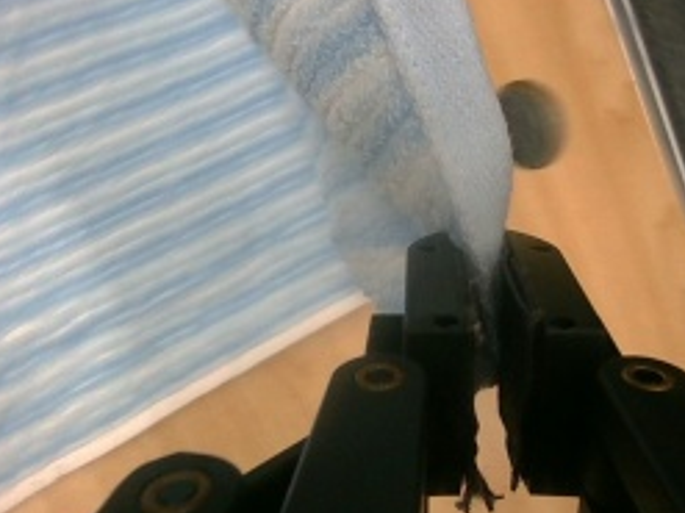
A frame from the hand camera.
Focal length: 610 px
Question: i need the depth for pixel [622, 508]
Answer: 67 mm

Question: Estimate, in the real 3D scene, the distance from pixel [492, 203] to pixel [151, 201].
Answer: 196 mm

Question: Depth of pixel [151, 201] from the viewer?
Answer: 268 mm

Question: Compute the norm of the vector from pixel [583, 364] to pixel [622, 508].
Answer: 18 mm

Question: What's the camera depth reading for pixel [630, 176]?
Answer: 343 mm

